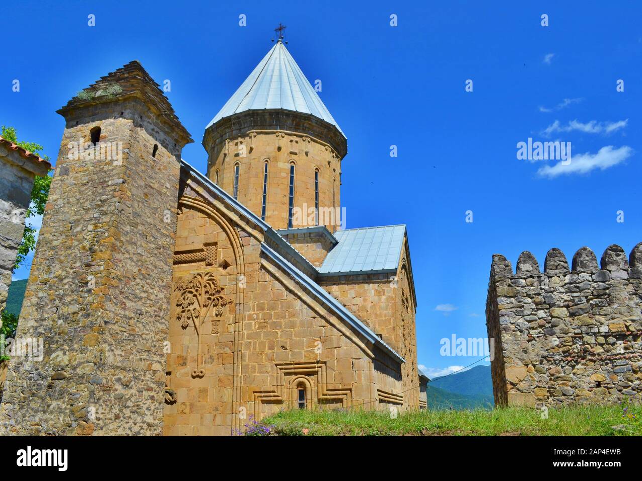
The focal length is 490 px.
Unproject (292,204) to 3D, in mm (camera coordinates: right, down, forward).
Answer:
(-938, -1191, 16027)

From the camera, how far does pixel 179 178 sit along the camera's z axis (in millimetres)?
11313

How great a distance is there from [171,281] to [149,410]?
265 cm

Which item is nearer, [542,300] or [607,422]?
[607,422]

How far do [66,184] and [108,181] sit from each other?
1.09 m

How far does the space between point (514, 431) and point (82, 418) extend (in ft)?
21.1

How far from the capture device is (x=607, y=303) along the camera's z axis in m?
7.58

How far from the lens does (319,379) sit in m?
8.95

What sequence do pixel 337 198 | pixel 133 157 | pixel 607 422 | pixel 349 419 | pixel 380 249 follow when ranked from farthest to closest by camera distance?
1. pixel 337 198
2. pixel 380 249
3. pixel 133 157
4. pixel 349 419
5. pixel 607 422

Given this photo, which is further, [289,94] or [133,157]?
[289,94]

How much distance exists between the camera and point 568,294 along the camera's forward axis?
7.74m

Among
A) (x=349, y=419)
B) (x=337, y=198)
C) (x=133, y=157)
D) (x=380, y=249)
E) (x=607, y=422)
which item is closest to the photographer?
(x=607, y=422)

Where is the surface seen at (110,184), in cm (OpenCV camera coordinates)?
(-401, -106, 934)

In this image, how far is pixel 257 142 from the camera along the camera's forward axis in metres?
16.3

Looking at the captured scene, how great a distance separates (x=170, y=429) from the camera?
31.0ft

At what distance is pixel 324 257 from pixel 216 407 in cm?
647

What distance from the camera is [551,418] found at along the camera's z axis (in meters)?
6.31

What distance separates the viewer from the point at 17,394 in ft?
27.6

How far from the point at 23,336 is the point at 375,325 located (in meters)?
8.01

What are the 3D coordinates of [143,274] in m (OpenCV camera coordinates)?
(-3.46, 0.67, 9.55)

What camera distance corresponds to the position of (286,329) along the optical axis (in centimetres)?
946

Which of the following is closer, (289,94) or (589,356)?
(589,356)
